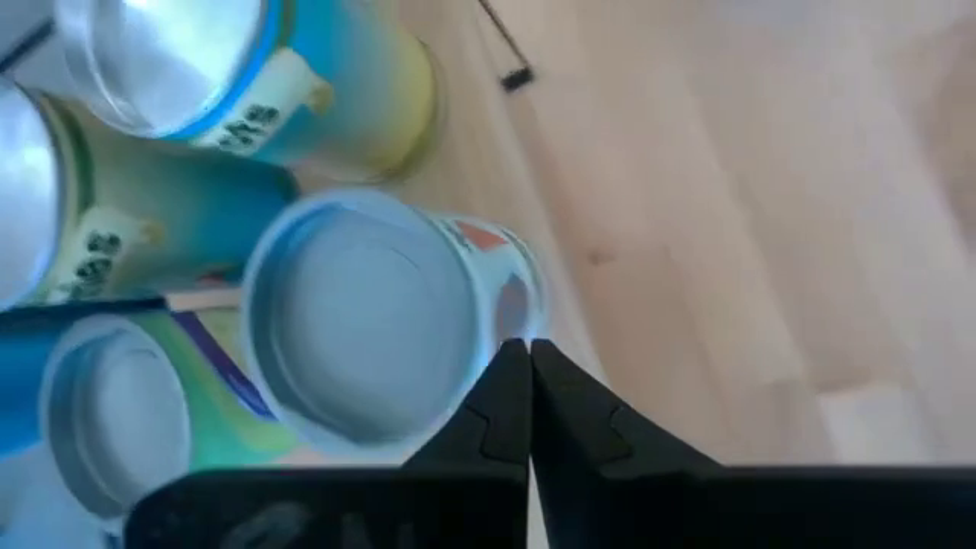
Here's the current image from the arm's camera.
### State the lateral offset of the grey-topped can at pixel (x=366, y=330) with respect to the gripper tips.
4.2 centimeters to the left.

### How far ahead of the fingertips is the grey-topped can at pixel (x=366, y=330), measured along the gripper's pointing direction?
1.5 centimeters.

